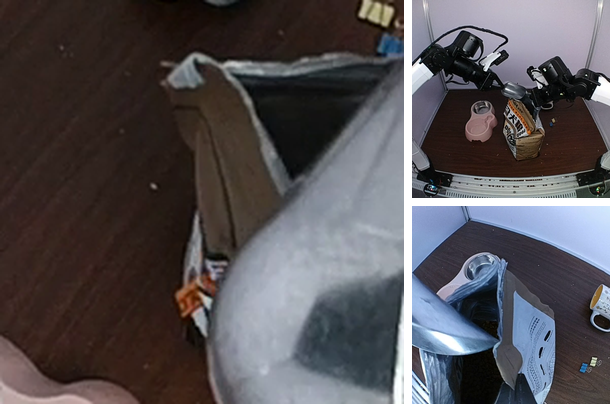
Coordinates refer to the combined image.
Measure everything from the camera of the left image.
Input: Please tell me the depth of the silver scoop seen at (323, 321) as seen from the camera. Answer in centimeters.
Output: 10.4
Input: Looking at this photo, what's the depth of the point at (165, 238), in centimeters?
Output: 49.8
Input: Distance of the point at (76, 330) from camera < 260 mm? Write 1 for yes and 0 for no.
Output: 0
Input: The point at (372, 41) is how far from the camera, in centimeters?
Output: 52.1
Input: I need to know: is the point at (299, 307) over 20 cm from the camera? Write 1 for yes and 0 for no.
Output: 0
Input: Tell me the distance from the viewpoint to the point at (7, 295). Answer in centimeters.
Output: 50.6
